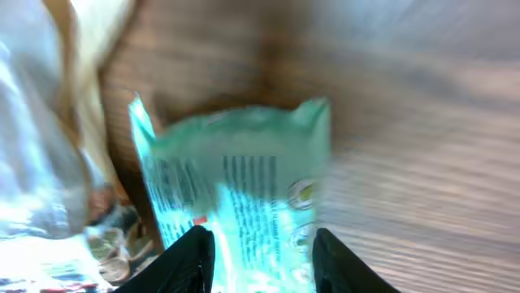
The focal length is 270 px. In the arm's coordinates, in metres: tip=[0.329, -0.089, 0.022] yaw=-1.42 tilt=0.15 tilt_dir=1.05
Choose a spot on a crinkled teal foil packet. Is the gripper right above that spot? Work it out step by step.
Crinkled teal foil packet: at (236, 163)
Where the gripper would land: (261, 224)
Gap right in the image ≈ -0.009 m
Gap up in the image ≈ 0.026 m
Image right, in the arm's axes = (cos(yaw), sin(yaw)) = (cos(-1.42), sin(-1.42)) = (0.150, -0.989)
Image up, in the arm's axes = (-sin(yaw), cos(yaw)) = (0.989, 0.150)
Move = gap right · image right + gap up · image up = -0.009 · (0.150, -0.989) + 0.026 · (0.989, 0.150) = (0.024, 0.013) m
New position = tip + move = (0.329, -0.089) + (0.024, 0.013) = (0.353, -0.076) m
Distance to move = √(0.024² + 0.013²) = 0.027 m
Lined up (within 0.02 m)? 0.027 ≥ 0.02, so no
